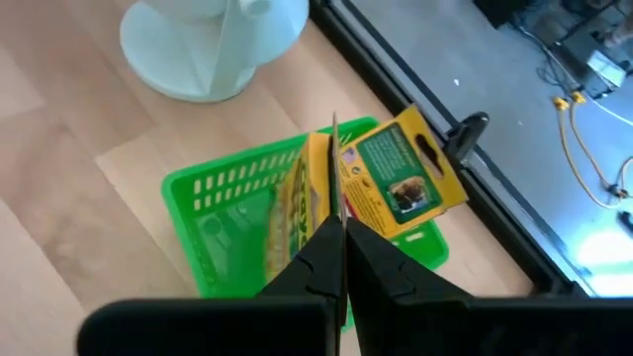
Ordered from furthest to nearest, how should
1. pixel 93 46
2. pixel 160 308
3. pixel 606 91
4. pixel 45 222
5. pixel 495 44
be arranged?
1. pixel 606 91
2. pixel 495 44
3. pixel 93 46
4. pixel 45 222
5. pixel 160 308

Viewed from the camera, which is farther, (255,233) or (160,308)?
(255,233)

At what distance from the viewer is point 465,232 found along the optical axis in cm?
30.3

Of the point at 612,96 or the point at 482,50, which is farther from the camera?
the point at 612,96

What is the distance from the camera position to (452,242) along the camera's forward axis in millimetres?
292

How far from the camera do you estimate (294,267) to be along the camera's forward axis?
2.74 inches

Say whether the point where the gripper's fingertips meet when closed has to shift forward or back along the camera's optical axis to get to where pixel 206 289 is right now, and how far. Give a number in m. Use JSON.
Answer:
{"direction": "forward", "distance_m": 0.056}

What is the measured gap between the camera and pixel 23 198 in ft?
0.604

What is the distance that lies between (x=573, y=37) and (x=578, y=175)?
128.4 cm

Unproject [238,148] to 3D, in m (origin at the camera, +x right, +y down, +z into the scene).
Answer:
(-0.059, -0.021, 0.248)

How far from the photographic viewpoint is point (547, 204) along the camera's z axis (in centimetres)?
180.5

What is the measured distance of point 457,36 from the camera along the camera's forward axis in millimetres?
2092

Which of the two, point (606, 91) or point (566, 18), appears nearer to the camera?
point (606, 91)

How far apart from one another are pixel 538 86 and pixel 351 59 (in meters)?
2.533

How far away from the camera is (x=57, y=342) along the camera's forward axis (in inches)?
6.58

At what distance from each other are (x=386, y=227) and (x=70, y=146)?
8.26 inches

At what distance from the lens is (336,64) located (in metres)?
0.322

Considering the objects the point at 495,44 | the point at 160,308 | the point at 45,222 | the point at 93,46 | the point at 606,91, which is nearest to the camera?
the point at 160,308

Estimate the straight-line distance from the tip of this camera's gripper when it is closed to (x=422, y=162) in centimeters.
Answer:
11.8

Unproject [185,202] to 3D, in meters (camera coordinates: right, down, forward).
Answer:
(-0.076, 0.015, 0.188)

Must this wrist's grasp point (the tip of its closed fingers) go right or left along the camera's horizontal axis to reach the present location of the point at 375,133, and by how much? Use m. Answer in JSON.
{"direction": "right", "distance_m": 0.030}

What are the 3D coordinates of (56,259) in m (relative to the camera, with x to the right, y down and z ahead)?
(-0.146, 0.047, 0.180)

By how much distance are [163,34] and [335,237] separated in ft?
0.783

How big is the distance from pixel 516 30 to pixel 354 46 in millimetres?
2788

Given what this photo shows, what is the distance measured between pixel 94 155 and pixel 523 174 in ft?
6.896

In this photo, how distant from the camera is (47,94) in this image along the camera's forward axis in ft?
0.688

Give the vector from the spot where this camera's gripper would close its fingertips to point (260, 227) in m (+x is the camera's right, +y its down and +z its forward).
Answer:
(-0.050, 0.018, 0.120)
